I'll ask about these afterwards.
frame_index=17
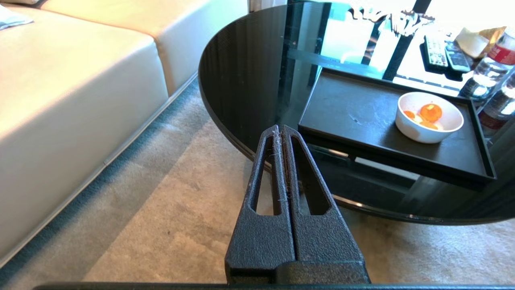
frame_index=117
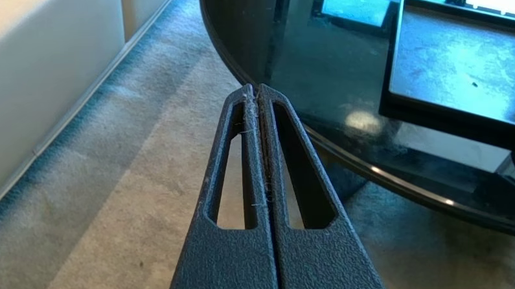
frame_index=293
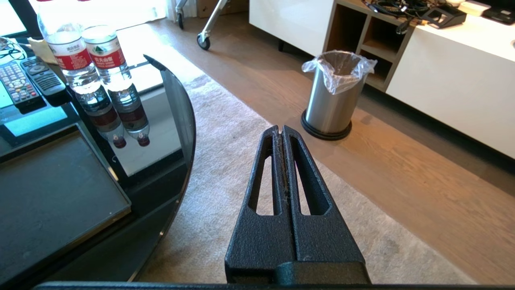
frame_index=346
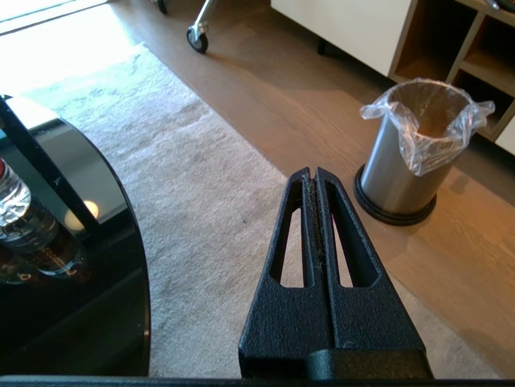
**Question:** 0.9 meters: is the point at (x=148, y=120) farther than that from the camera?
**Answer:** Yes.

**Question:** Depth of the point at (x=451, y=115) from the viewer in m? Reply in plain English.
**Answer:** The point at (x=451, y=115) lies at roughly 0.785 meters from the camera.

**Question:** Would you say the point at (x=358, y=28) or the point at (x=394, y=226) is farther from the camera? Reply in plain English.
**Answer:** Comparing the point at (x=394, y=226) and the point at (x=358, y=28), the more distant object is the point at (x=358, y=28).

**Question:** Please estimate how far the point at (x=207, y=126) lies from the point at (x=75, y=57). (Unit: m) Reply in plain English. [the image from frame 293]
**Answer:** distance from the point at (x=207, y=126) to the point at (x=75, y=57) is roughly 0.686 meters

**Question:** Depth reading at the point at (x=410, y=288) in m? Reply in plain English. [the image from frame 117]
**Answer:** The point at (x=410, y=288) appears at a camera distance of 0.855 meters.

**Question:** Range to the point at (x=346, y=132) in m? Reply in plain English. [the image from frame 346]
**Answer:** The distance between the camera and the point at (x=346, y=132) comes out to 1.136 meters.

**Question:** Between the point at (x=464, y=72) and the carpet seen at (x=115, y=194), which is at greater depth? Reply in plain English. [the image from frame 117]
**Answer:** Given the point at (x=464, y=72) and the carpet seen at (x=115, y=194), the farther one from the lens is the carpet seen at (x=115, y=194).

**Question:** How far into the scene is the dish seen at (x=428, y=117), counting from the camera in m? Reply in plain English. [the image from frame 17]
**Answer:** As far as I can tell, the dish seen at (x=428, y=117) is 0.547 meters from the camera.

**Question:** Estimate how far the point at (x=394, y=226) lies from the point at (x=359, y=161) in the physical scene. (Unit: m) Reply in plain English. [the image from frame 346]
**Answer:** The 3D distance between the point at (x=359, y=161) and the point at (x=394, y=226) comes to 0.244 meters.

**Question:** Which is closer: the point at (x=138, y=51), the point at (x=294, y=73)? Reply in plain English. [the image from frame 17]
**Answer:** Of the two, the point at (x=138, y=51) and the point at (x=294, y=73), the one nearest the camera is the point at (x=294, y=73).

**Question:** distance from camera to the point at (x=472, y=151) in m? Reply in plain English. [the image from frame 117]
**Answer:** The camera is separated from the point at (x=472, y=151) by 0.507 meters.

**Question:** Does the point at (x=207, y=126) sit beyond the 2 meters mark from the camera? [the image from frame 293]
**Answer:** No.

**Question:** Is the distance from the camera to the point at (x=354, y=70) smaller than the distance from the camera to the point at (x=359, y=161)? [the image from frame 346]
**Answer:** No.

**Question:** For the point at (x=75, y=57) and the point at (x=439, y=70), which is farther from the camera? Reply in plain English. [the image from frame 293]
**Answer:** Checking the point at (x=75, y=57) against the point at (x=439, y=70), the farther from the camera turns out to be the point at (x=439, y=70).

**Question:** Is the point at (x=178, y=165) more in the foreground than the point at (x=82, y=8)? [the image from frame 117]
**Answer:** No.

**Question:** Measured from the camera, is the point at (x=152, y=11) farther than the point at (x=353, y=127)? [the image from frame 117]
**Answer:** Yes.

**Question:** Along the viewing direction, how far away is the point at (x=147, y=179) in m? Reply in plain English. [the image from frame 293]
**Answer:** From where the picture was taken, the point at (x=147, y=179) is about 0.408 meters away.

